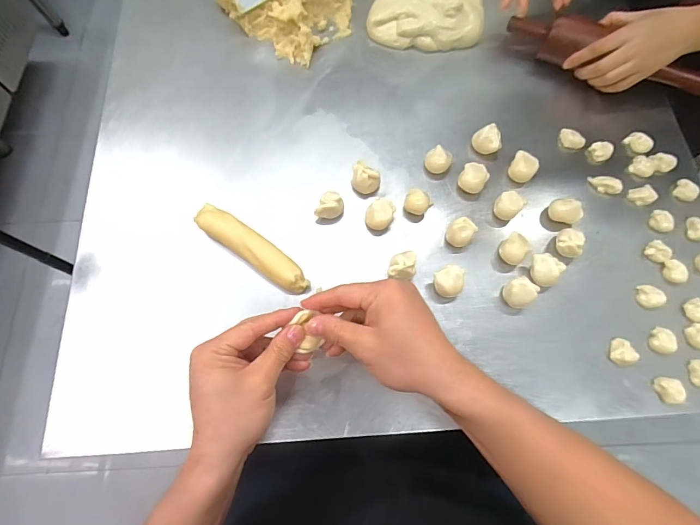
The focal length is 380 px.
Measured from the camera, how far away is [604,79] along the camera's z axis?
51.7 centimetres

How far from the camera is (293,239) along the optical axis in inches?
18.26

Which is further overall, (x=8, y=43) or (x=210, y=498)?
(x=8, y=43)

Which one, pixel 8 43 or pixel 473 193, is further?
pixel 8 43

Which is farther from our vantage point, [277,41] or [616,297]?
[277,41]

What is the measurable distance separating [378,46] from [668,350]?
548 millimetres

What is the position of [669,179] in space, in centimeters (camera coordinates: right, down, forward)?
(42.6, -11.0, 51.1)

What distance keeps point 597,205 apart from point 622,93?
192 millimetres

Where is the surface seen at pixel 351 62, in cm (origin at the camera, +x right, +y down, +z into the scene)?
(0.2, -29.7, 56.8)

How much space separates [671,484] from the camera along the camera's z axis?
4.294 ft

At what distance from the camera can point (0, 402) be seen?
1111mm

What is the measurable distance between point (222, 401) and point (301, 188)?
283 mm

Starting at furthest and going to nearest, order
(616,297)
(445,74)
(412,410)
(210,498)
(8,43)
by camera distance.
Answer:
(8,43), (445,74), (616,297), (412,410), (210,498)

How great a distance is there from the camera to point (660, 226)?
18.88 inches

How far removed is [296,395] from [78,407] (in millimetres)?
238

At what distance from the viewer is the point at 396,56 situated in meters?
0.572

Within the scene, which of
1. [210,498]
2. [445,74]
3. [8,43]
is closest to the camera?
[210,498]

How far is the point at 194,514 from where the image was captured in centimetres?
29.2

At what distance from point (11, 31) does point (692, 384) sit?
1956mm

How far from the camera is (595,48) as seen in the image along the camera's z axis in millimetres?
506

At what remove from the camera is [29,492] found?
114.3 cm

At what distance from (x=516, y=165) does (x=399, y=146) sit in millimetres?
153

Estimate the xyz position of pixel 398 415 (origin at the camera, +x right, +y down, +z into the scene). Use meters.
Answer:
(0.051, 0.161, 0.403)
